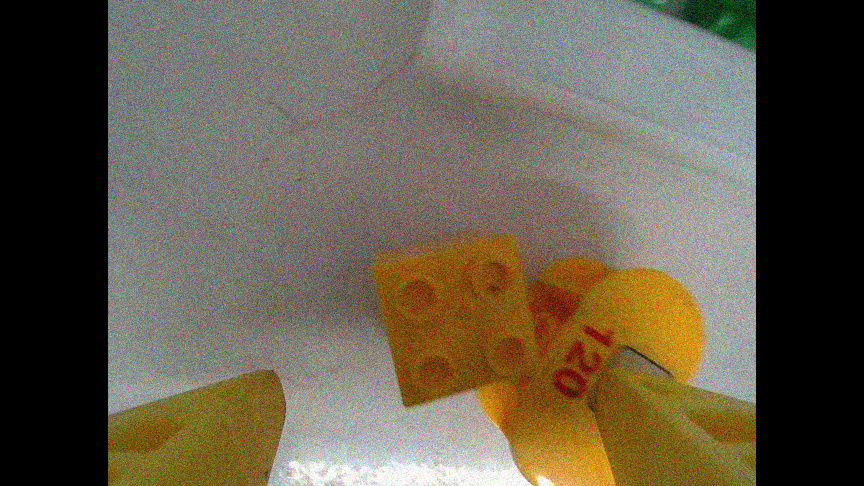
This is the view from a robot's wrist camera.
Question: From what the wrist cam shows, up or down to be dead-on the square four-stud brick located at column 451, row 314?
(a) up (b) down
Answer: (a) up

